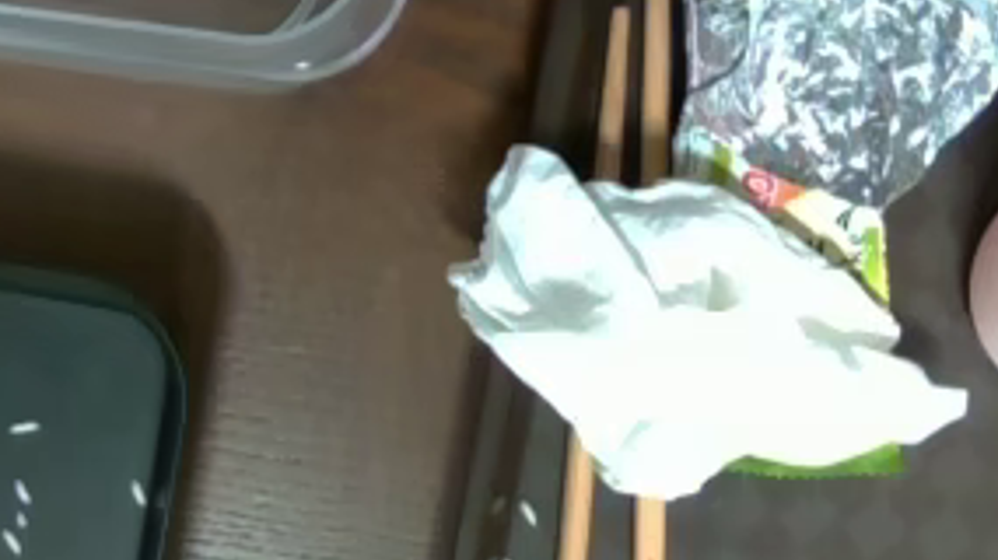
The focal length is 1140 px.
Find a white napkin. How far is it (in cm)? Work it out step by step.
Location: (702, 344)
Endpoints: (507, 157), (817, 466)
Span in the image = sqrt((817 - 507)**2 + (466 - 157)**2) = 438 px
Actual span ~ 9.9 cm
Distance from the camera = focal length * actual span / span in the image = 1140 * 9.9 / 438 = 25.8 cm
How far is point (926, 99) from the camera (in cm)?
24.4
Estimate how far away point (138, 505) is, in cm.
27.8
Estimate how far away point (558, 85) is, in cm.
27.0
